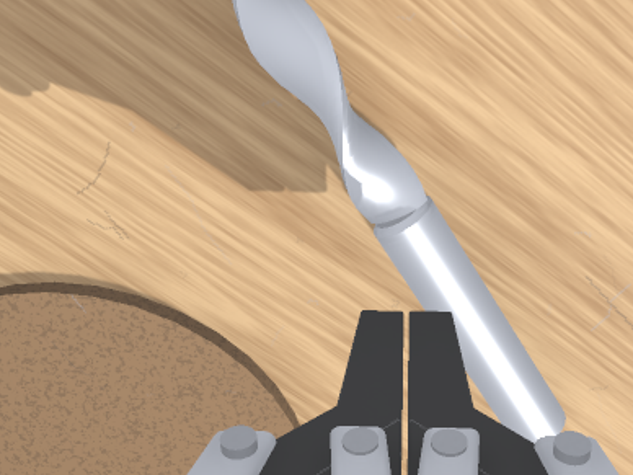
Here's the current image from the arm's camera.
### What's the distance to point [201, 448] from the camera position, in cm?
18.8 cm

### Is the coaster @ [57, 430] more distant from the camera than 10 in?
no

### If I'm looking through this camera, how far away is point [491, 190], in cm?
15.3 cm

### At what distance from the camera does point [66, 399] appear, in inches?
7.3 in

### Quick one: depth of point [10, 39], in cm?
15.1 cm

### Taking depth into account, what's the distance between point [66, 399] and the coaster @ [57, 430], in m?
0.010 m

